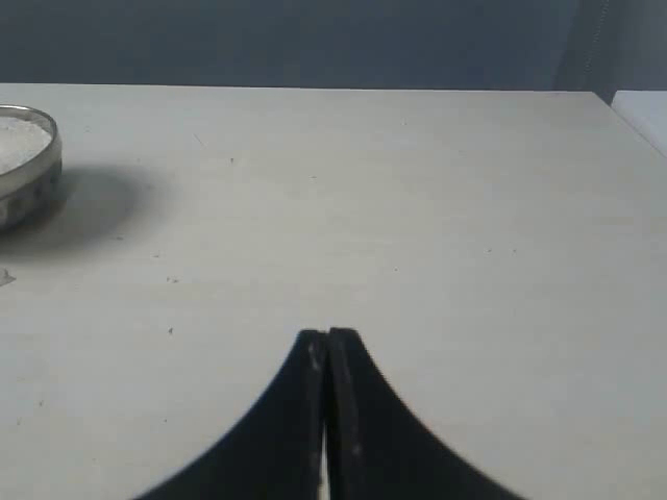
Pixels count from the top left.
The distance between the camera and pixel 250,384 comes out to 30.1 centimeters.
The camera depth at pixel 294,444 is 7.1 centimeters.
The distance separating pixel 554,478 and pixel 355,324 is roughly 13.9 centimeters.
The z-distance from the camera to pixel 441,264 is 38.9 centimeters.
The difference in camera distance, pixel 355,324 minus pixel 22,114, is -9.4 centimeters.
